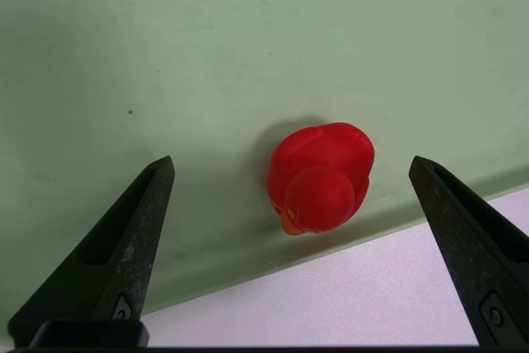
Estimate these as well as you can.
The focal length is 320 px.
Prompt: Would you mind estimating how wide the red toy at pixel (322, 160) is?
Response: Approximately 4.6 centimetres.

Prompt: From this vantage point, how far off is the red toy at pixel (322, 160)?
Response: Approximately 12.9 centimetres.

